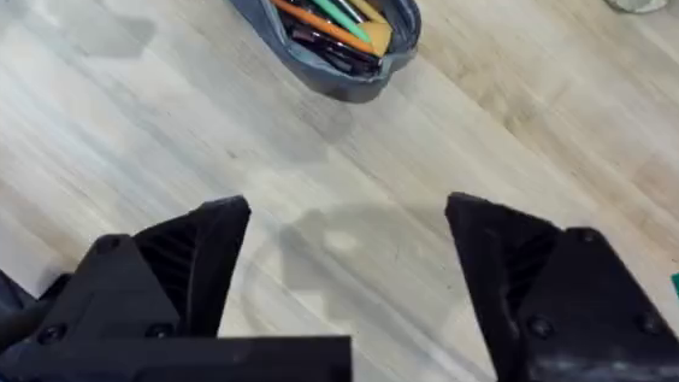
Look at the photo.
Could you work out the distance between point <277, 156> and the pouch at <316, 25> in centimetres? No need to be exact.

14 centimeters

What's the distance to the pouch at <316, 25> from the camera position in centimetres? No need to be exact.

42 centimeters

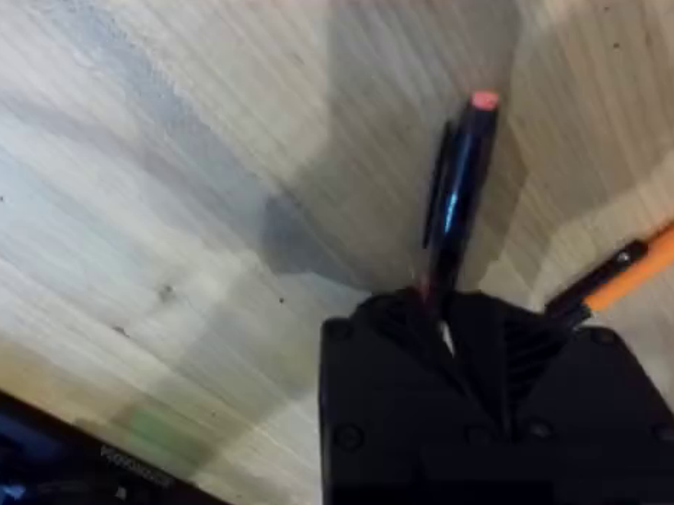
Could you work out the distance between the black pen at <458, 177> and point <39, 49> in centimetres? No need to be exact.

13 centimeters

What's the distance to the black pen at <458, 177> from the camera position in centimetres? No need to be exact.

19 centimeters

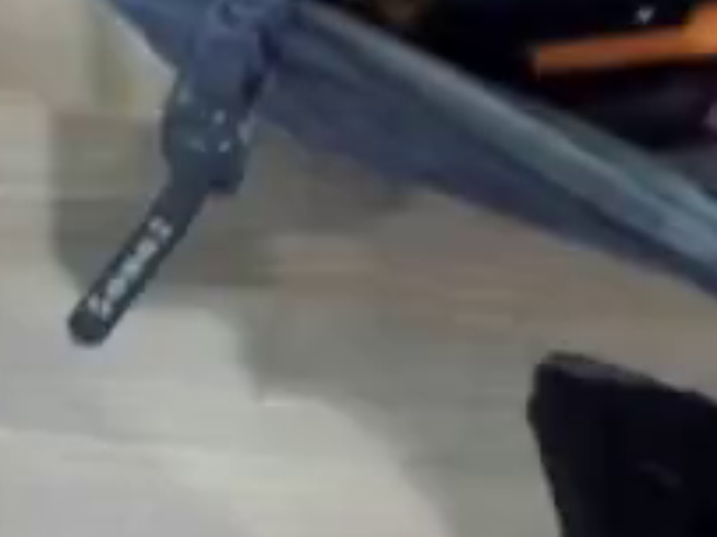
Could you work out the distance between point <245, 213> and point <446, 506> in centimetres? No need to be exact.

9 centimeters

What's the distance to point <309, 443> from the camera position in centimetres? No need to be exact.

34 centimeters

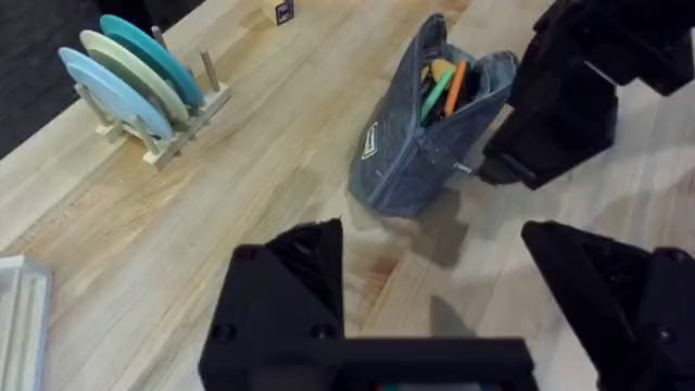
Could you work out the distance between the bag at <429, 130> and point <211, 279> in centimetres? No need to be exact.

24 centimeters

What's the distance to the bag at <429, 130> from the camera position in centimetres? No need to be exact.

35 centimeters

